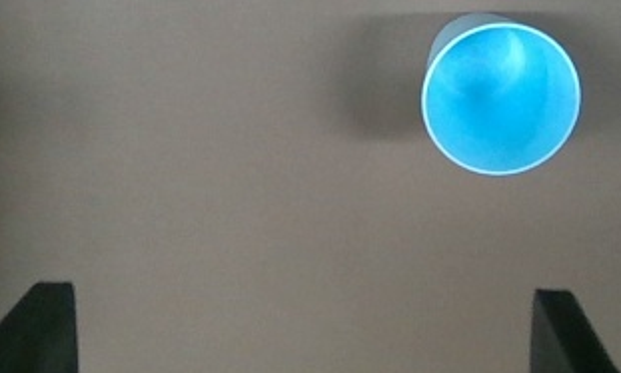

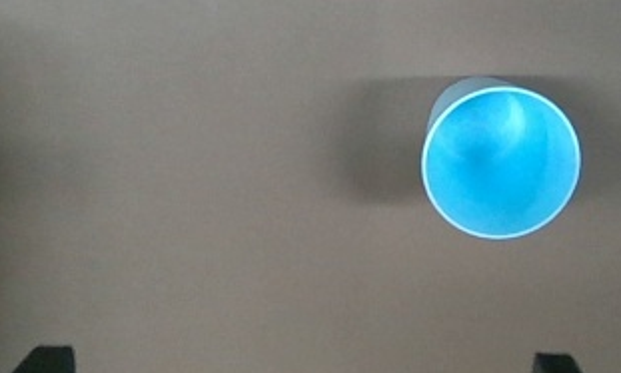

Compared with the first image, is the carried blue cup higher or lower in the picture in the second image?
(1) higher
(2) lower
2
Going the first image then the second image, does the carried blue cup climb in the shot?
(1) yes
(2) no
2
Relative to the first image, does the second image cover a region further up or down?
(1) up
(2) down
1
